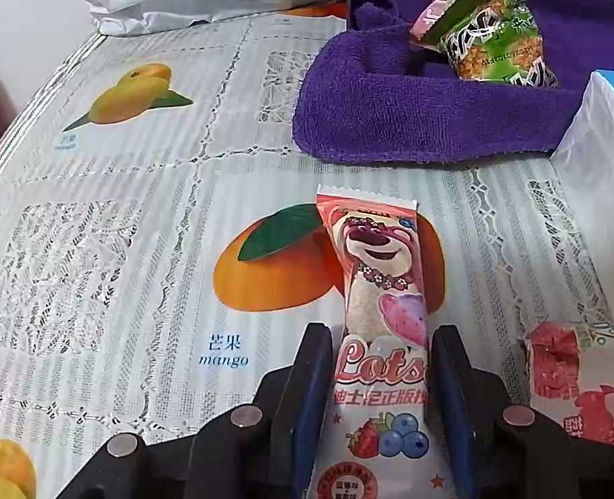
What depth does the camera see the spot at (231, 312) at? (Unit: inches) Maybe 5.4 in.
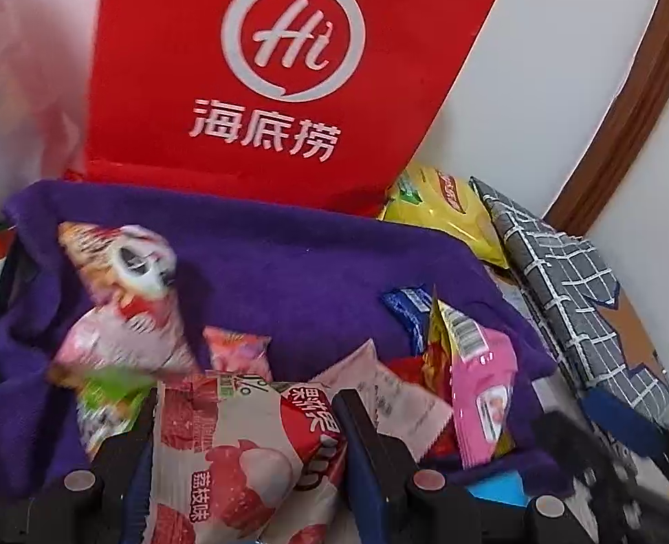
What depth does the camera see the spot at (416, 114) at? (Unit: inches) Maybe 10.8 in.
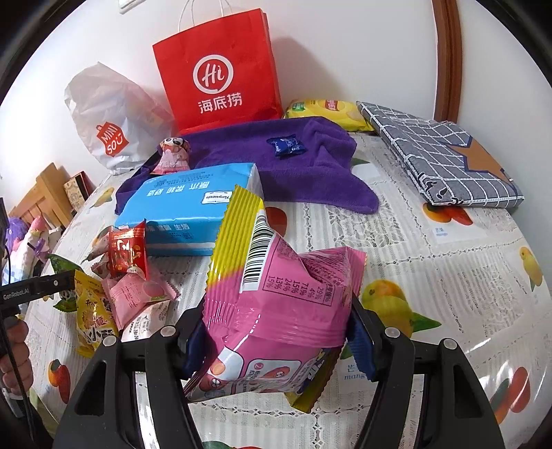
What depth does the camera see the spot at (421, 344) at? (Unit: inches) Maybe 2.5 in.
